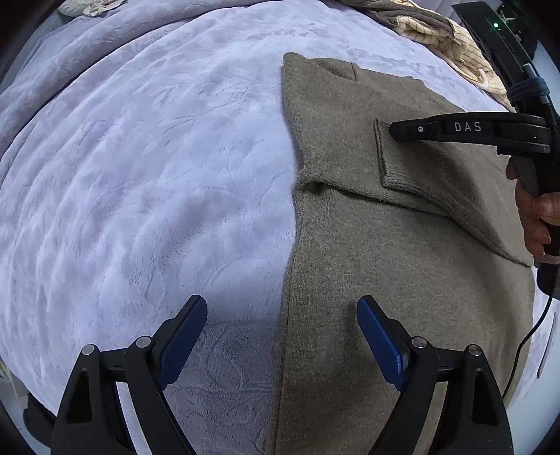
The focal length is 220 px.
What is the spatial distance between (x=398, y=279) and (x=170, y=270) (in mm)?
150

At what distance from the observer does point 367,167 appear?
0.146 m

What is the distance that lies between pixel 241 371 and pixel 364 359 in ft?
0.257

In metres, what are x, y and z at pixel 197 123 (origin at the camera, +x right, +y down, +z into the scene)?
(-0.068, -0.091, 0.147)

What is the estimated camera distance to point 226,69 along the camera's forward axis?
0.163m

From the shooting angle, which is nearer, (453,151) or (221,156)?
(221,156)

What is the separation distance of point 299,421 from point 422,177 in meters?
0.204

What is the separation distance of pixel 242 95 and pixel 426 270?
0.689ft

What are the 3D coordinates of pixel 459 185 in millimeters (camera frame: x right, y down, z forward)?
(174, -50, 153)

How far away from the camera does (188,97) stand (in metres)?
0.151

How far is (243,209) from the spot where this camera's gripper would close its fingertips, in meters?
0.058

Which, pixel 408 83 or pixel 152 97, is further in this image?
pixel 408 83

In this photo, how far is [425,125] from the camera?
0.121 metres

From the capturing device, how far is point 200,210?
0.433 ft

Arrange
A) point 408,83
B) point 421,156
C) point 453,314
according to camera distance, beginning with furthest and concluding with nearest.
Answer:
point 408,83 → point 421,156 → point 453,314

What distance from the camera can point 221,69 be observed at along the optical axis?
16.2 cm

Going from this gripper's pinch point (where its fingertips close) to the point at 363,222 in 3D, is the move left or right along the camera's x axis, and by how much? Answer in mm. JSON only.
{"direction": "right", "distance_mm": 56}

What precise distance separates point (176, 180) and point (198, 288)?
0.251 ft

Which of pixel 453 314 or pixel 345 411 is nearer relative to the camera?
pixel 345 411

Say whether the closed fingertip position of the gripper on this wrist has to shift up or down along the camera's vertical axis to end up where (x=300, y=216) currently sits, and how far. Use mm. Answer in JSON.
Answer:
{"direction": "up", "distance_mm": 48}

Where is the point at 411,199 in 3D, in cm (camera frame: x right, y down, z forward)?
(10.0, -2.9, 14.3)

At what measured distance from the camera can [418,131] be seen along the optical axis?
13.0cm

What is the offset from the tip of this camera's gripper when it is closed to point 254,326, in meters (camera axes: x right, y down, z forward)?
(-0.016, 0.018, -0.011)

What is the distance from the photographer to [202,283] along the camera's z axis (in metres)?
0.122

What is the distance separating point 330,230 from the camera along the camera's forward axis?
0.134 metres

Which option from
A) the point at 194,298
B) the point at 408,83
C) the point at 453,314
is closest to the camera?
the point at 194,298

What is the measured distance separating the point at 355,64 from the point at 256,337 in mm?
289
